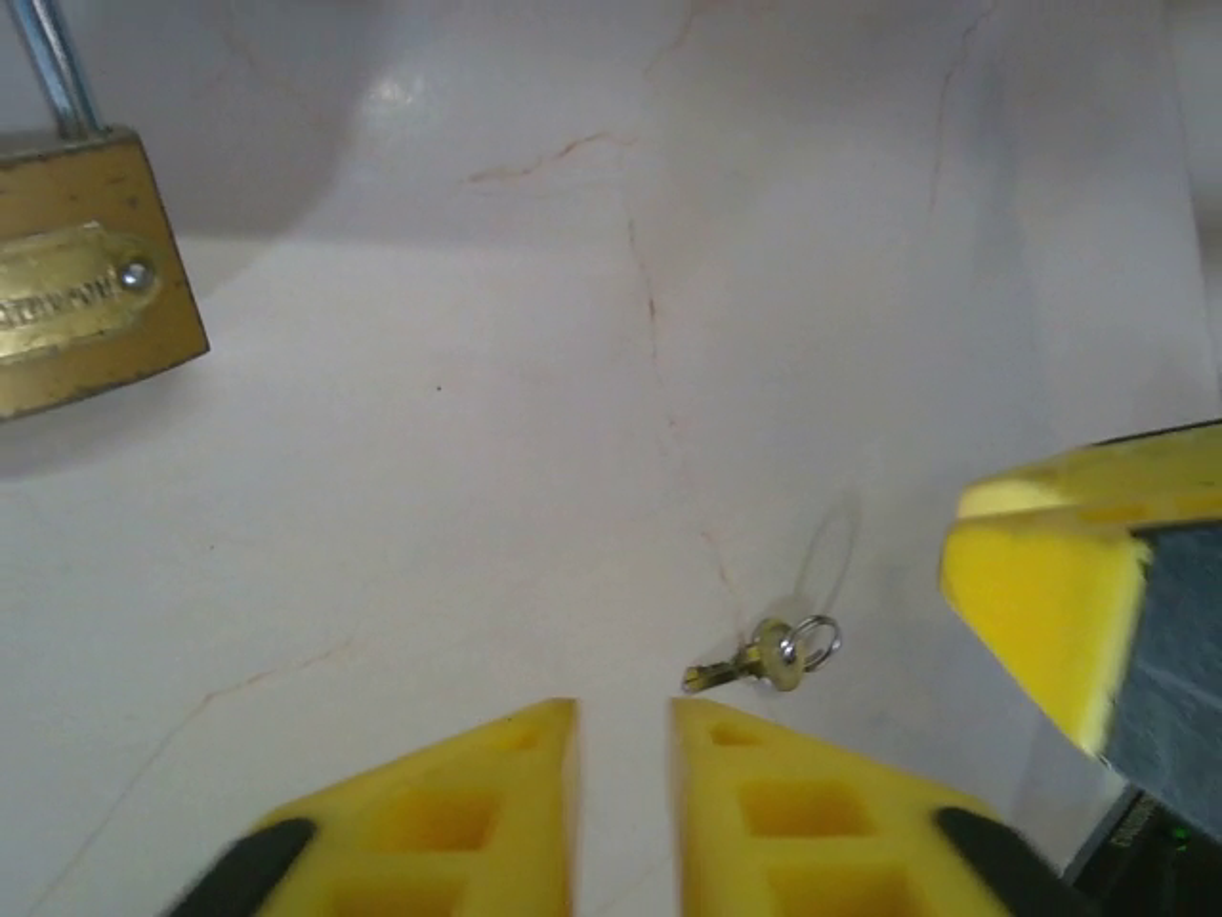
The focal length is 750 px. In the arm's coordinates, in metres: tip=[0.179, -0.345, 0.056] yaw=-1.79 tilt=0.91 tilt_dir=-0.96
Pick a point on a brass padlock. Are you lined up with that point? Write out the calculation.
Brass padlock: pixel (77, 287)
Going straight down, the gripper lands at: (476, 697)
Gap right in the picture ≈ -0.060 m
Gap up in the picture ≈ 0.049 m
Picture right, in the arm's axes = (cos(yaw), sin(yaw)) = (cos(-1.79), sin(-1.79)) = (-0.217, -0.976)
Picture up, in the arm's axes = (-sin(yaw), cos(yaw)) = (0.976, -0.217)
Move = gap right × picture right + gap up × picture up = -0.060 × (-0.217, -0.976) + 0.049 × (0.976, -0.217) = (0.061, 0.048) m
New position = tip + move = (0.179, -0.345) + (0.061, 0.048) = (0.240, -0.297) m
Distance to move = √(0.061² + 0.048²) = 0.078 m
Lined up (within 0.02 m)? 0.078 ≥ 0.02, so no
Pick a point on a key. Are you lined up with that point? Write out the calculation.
Key: pixel (764, 660)
Going straight down, the gripper lands at: (476, 697)
Gap right in the picture ≈ 0.070 m
Gap up in the picture ≈ 0.001 m
Picture right, in the arm's axes = (cos(yaw), sin(yaw)) = (cos(-1.79), sin(-1.79)) = (-0.217, -0.976)
Picture up, in the arm's axes = (-sin(yaw), cos(yaw)) = (0.976, -0.217)
Move = gap right × picture right + gap up × picture up = 0.070 × (-0.217, -0.976) + 0.001 × (0.976, -0.217) = (-0.014, -0.069) m
New position = tip + move = (0.179, -0.345) + (-0.014, -0.069) = (0.165, -0.414) m
Distance to move = √((-0.014)² + (-0.069)²) = 0.070 m
Lined up (within 0.02 m)? 0.070 ≥ 0.02, so no
